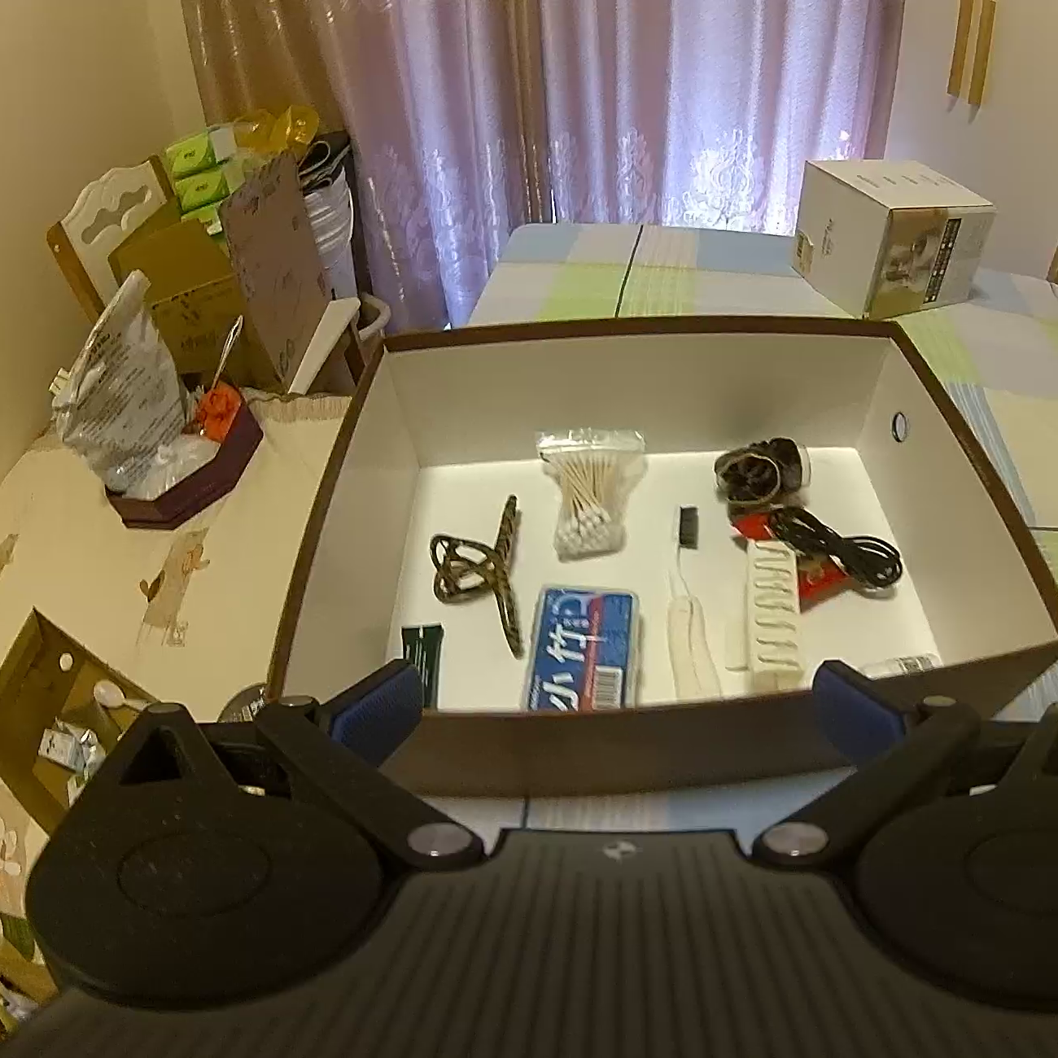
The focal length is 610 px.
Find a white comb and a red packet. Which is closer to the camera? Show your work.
White comb: pixel (773, 615), depth ≈ 31.0 cm
Red packet: pixel (818, 580), depth ≈ 35.8 cm
Comparison: 31.0 < 35.8
Closer: white comb
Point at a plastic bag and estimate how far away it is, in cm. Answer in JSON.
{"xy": [122, 391], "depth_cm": 74.2}
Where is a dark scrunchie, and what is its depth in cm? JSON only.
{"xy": [761, 473], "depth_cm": 38.3}
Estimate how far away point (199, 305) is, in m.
0.847
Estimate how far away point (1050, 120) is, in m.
0.584
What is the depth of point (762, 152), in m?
1.341
